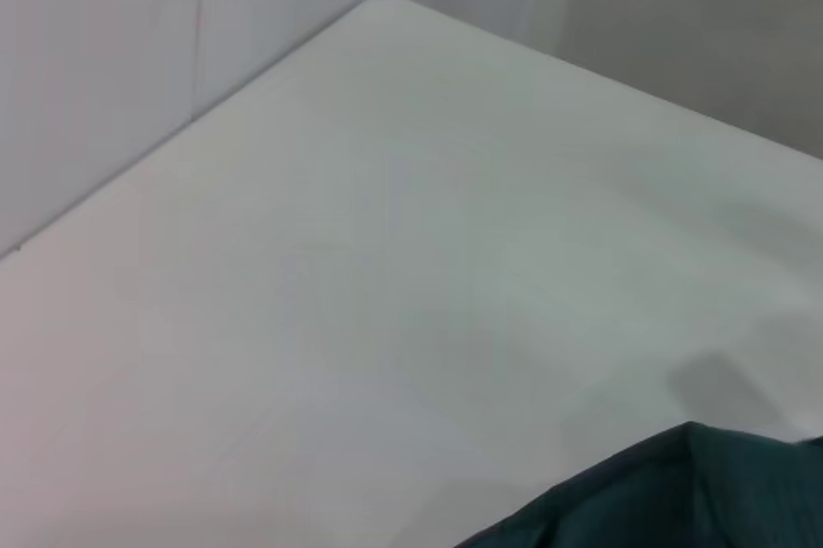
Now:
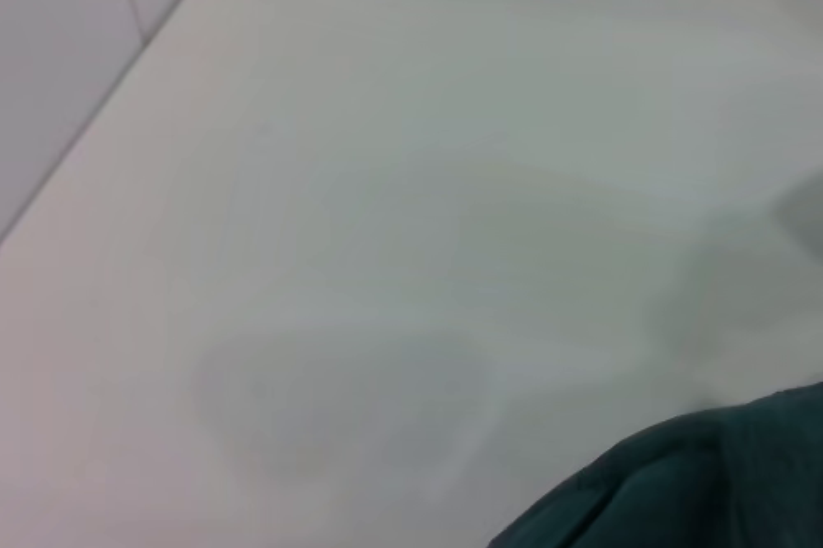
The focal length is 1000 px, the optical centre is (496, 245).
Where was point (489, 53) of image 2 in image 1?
[484, 202]
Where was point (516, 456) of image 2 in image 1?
[439, 522]
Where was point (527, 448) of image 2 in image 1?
[451, 518]
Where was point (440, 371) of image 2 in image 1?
[388, 437]
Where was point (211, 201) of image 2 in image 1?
[221, 254]
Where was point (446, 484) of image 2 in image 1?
[374, 530]
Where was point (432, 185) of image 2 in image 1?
[414, 289]
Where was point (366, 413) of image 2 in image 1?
[316, 456]
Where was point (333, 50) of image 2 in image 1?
[353, 165]
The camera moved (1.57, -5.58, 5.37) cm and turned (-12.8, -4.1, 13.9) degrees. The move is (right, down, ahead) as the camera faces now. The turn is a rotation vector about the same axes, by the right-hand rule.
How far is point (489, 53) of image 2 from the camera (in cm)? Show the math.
Match in image 1: (484, 202)
Lens distortion: small
With the camera's turn undone = (484, 202) rotated by (12.8, 4.1, -13.9) degrees = (518, -30)
Disparity in y = -30 − 53 = -83 px
Pixels from centre = -30 − 245 = -275 px
Depth = (focal length × move down − pixels from centre × move ahead) ÷ disparity = (1000 × (-5.58) − (-275) × 5.37) ÷ (-83) = (-5580 − (-1476.75)) ÷ (-83) = -4103.25 ÷ (-83) = 49.4 cm
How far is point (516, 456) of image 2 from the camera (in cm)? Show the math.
Match in image 1: (439, 522)
Lens distortion: small
With the camera's turn undone = (439, 522) rotated by (12.8, 4.1, -13.9) degrees = (550, 291)
Disparity in y = 291 − 456 = -165 px
Pixels from centre = 291 − 245 = 46 px
Depth = (focal length × move down − pixels from centre × move ahead) ÷ disparity = (1000 × (-5.58) − 46 × 5.37) ÷ (-165) = (-5580 − 247.02) ÷ (-165) = -5827.02 ÷ (-165) = 35.3 cm
